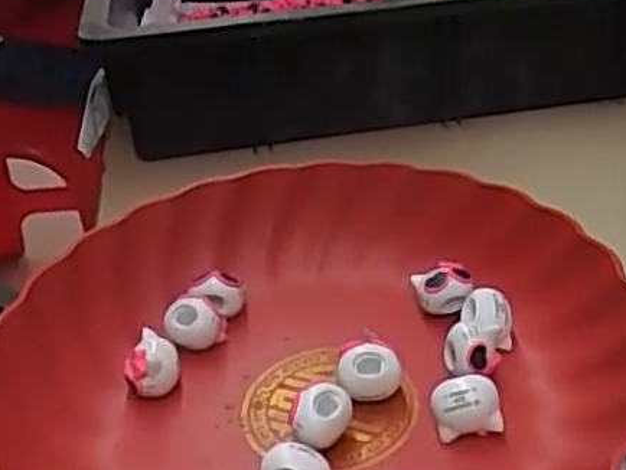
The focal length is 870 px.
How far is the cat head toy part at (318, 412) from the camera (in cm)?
33.0
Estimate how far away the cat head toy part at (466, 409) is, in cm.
33.4
